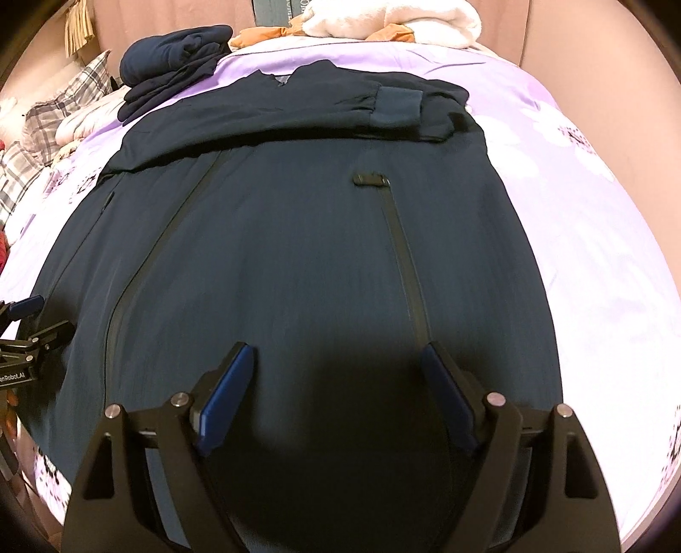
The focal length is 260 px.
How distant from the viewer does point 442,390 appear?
3.32 inches

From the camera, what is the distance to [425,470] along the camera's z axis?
0.262 feet

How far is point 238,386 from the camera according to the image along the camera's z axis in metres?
0.089

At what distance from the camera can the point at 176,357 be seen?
0.349 ft

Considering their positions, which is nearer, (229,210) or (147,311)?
(147,311)

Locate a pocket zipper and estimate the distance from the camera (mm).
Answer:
(404, 264), 133 mm

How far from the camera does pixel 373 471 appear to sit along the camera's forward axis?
0.082m

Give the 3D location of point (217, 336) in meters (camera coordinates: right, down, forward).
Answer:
(-0.059, 0.028, 0.113)

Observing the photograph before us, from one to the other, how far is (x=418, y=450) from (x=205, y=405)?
82 mm

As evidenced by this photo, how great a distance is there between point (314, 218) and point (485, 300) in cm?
10.7

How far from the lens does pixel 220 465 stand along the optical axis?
8.2 cm

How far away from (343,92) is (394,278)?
0.808 feet

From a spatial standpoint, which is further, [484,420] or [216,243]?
[216,243]

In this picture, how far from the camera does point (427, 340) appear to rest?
11.2 cm

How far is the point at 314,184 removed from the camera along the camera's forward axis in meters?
0.171

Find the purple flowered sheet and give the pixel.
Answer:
(596, 255)

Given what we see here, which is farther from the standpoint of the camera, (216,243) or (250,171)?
(250,171)

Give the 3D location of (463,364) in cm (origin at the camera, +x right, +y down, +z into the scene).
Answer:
(5.6, 4.0, 10.5)

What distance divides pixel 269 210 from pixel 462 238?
0.120 m
